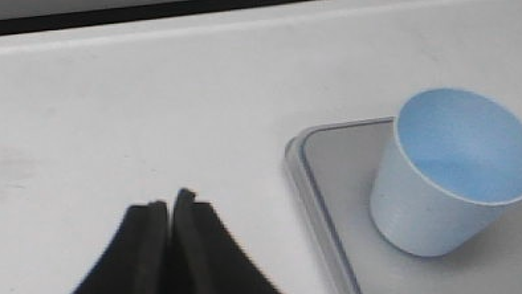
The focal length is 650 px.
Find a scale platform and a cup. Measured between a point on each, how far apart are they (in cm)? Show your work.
Scale platform: pixel (509, 277), depth ≈ 38.7 cm
Cup: pixel (460, 158), depth ≈ 37.8 cm
Gap in the image plane ≈ 7.8 cm
Depth gap = 38.7 − 37.8 = 0.9 cm
Straight-line distance = √(gap in the image plane² + depth gap²) = √(7.8² + 0.9²) = 7.9 cm
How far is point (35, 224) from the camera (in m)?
0.43
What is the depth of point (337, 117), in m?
0.50
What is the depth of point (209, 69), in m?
0.52
